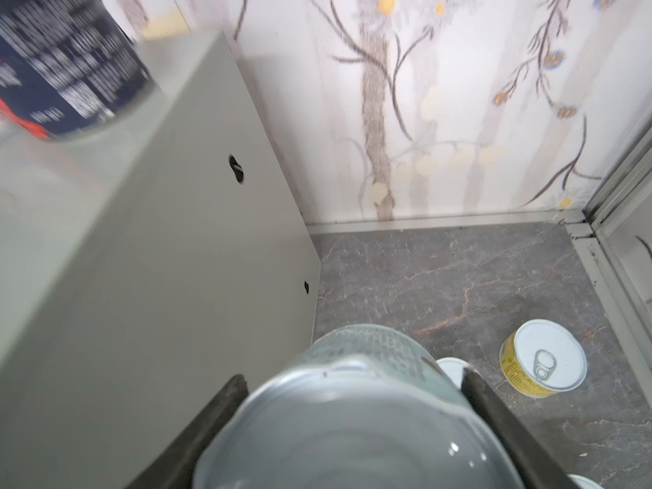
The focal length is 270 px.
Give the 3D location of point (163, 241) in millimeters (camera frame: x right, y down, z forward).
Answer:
(-87, -2, 161)

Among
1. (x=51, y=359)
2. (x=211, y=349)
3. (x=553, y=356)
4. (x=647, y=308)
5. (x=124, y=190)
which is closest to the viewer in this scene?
(x=51, y=359)

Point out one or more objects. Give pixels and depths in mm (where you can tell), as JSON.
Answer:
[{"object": "yellow can", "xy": [542, 357], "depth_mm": 302}, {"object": "pale-green can", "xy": [359, 423]}]

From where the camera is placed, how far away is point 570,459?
29.7cm

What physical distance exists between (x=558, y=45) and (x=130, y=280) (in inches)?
18.15

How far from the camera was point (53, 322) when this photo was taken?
11.3 cm

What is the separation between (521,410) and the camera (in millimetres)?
331

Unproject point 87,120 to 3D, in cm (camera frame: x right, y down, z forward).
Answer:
(-12.8, -6.3, 16.2)

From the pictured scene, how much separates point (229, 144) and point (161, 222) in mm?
92

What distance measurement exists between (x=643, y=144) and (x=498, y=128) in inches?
7.97

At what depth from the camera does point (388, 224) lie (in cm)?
53.4

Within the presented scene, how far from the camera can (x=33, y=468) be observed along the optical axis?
10.7 centimetres

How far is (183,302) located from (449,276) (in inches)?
15.42

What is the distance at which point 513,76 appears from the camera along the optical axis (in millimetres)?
324

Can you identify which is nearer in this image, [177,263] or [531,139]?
[177,263]

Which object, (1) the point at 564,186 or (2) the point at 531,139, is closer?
(2) the point at 531,139

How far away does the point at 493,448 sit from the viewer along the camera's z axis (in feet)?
0.219

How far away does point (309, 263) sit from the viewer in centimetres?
43.9
